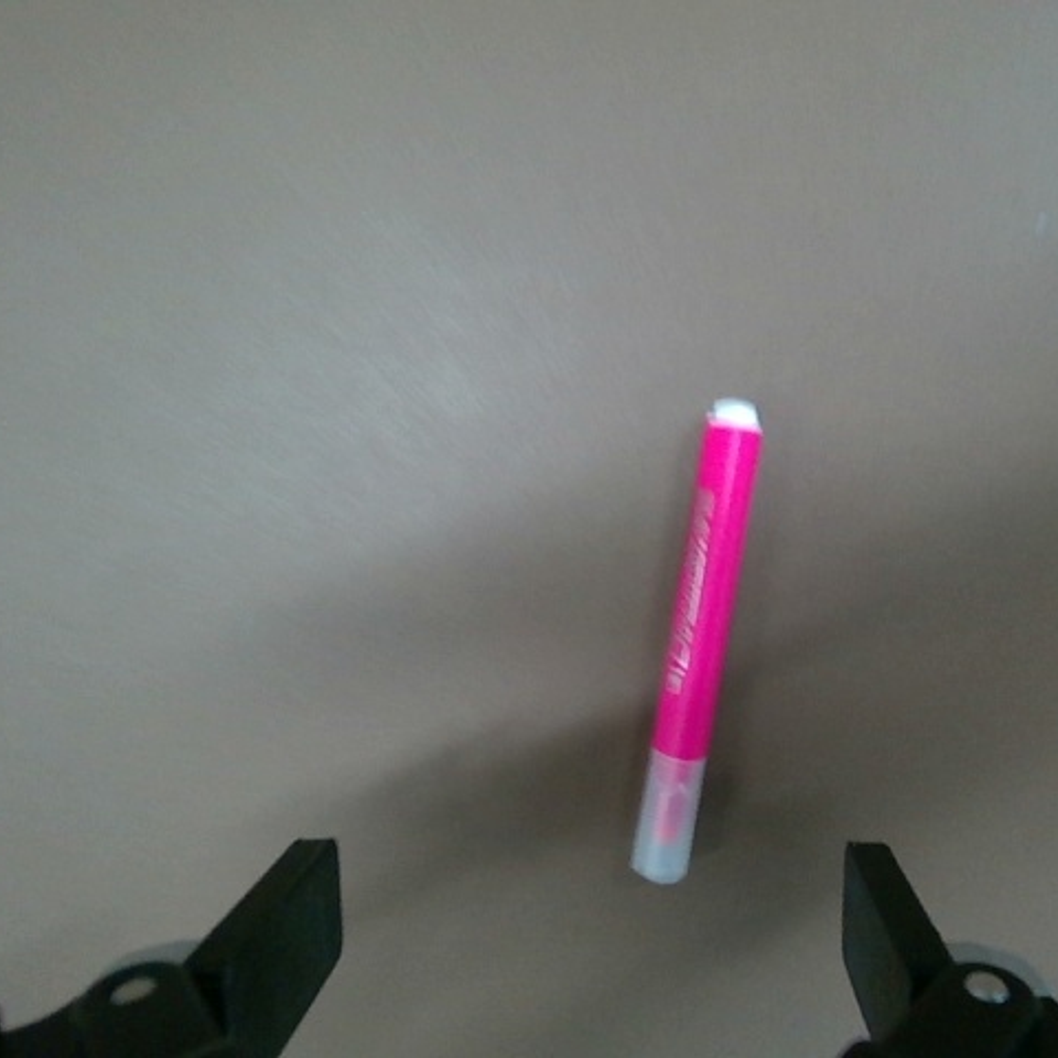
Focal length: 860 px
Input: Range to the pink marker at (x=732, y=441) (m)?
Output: 0.223 m
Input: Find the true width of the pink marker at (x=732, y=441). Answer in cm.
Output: 1.5 cm
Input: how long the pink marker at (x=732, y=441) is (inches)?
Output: 5.4 in
